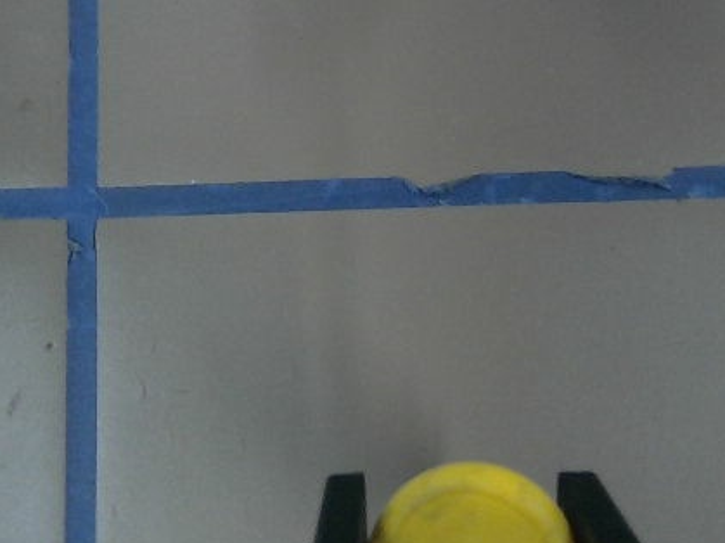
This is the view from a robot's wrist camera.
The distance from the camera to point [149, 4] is 261 millimetres.
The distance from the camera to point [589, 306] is 243 millimetres.
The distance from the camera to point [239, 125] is 257 millimetres.
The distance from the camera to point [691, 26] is 241 millimetres.
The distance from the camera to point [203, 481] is 255 millimetres.
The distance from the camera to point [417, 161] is 250 millimetres.
